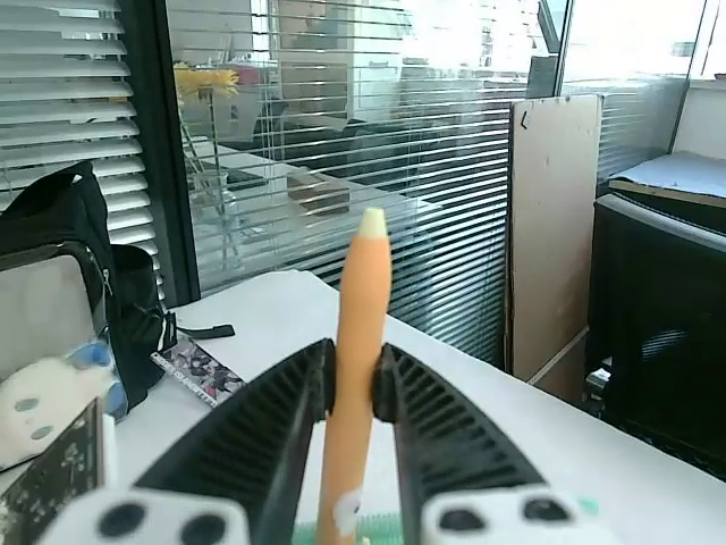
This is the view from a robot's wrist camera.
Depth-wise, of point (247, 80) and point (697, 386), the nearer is point (697, 386).
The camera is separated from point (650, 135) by 1.68m.
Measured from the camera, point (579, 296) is 1.51m away.
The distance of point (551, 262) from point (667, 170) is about 0.60m.
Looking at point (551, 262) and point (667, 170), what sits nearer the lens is point (551, 262).
